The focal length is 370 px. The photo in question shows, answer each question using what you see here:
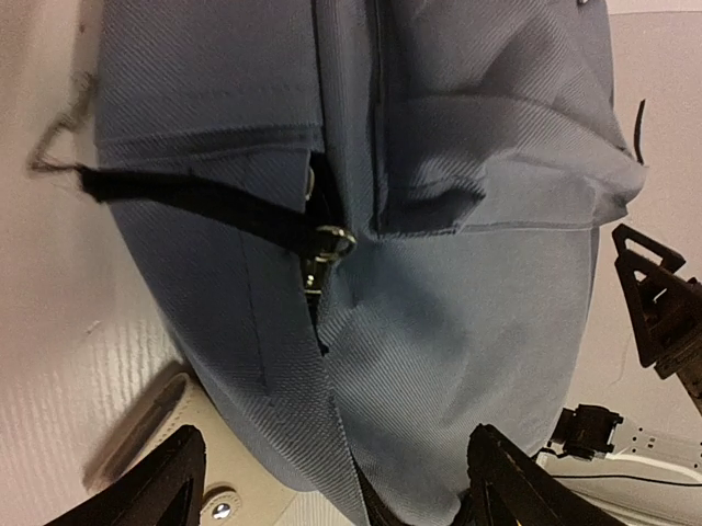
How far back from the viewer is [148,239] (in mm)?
104

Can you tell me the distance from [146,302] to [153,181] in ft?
0.197

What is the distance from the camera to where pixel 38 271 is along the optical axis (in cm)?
10.5

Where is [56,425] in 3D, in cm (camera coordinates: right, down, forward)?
(-11.5, 6.9, 11.0)

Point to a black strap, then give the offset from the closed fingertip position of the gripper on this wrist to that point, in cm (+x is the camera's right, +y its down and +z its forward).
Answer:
(199, 199), offset (-4.2, -6.8, 0.9)

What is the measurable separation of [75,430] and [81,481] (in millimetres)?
27

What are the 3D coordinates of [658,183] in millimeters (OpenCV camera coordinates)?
(607, -139, 527)

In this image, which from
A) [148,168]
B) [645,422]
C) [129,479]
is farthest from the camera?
[645,422]

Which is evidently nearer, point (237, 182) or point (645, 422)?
point (237, 182)

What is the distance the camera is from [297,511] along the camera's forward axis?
21.0cm

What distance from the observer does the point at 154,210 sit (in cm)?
10.2

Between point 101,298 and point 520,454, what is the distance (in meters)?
0.148

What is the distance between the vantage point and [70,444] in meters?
0.113

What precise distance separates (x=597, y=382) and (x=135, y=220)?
0.834 metres

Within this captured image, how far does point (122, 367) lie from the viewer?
0.428 feet

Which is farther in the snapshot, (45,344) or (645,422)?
(645,422)

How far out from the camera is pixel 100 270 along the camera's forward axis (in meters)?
0.122

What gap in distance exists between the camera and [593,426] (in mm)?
446
